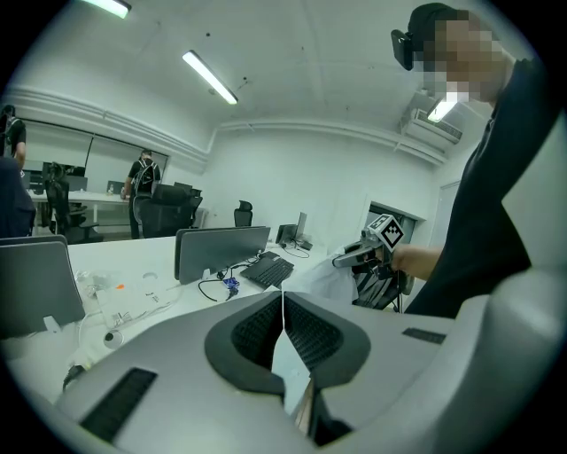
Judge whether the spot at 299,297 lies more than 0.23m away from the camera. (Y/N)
N

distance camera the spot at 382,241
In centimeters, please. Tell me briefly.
Looking through the camera, the spot at 382,241 is about 28.1cm away.

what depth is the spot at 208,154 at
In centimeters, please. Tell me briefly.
The distance from the camera to the spot at 208,154 is 292.4cm.

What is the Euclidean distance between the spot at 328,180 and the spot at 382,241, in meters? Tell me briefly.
The distance separating the spot at 328,180 and the spot at 382,241 is roughly 2.349m.

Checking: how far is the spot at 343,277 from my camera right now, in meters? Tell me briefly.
The spot at 343,277 has a depth from the camera of 0.340m.

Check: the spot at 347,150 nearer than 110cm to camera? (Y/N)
N

